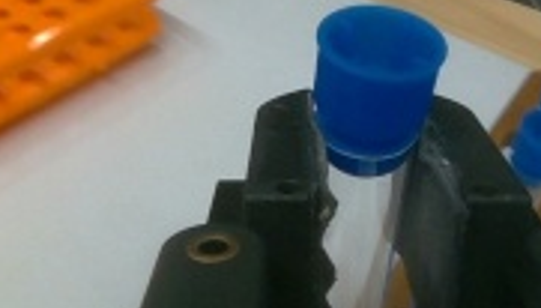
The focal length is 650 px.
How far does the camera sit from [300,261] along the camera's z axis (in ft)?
0.241

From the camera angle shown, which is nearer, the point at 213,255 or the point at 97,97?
the point at 213,255

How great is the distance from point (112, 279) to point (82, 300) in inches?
0.59

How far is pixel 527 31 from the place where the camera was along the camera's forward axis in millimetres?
454

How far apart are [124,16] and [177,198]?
0.385 feet

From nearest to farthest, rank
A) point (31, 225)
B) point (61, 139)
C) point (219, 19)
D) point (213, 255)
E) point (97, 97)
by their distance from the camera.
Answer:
1. point (213, 255)
2. point (31, 225)
3. point (61, 139)
4. point (97, 97)
5. point (219, 19)

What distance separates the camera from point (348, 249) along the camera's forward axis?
0.294 ft

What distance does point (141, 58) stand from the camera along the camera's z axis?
402mm

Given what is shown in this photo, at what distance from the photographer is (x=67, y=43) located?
34.9 centimetres

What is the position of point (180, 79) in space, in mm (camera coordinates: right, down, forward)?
(-53, -45, 388)

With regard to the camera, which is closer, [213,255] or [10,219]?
[213,255]

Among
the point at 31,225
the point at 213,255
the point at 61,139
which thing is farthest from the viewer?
the point at 61,139

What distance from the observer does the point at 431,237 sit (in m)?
0.081

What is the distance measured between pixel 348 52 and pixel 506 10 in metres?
0.441

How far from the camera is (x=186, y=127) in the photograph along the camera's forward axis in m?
0.359

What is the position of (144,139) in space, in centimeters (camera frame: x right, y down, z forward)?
(-6.7, -0.8, 35.3)

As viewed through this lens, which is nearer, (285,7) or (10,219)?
(10,219)

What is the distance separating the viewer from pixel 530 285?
0.066 m

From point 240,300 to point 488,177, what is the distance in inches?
1.31

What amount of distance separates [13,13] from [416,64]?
32.9 cm

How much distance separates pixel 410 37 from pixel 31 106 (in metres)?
0.315

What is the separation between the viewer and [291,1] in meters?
0.446

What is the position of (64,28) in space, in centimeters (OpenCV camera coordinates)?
(-10.9, -6.7, 34.5)
